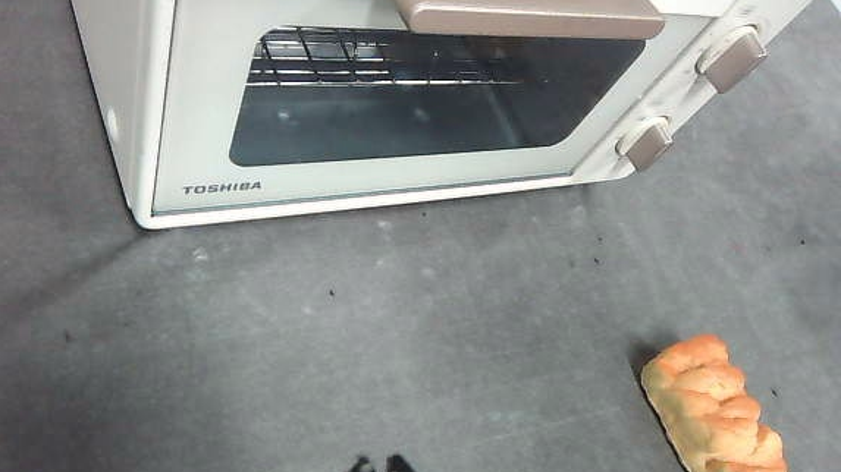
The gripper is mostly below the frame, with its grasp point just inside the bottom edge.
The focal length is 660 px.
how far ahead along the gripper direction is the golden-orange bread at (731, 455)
Around 23.4 centimeters to go.

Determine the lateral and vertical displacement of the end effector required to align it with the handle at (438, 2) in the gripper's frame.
Move 2.0 centimeters right and 9.4 centimeters up.

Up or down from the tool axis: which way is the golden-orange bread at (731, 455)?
Move down.

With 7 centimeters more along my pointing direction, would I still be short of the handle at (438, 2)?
Yes.

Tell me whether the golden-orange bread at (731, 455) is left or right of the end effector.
Hmm, right.

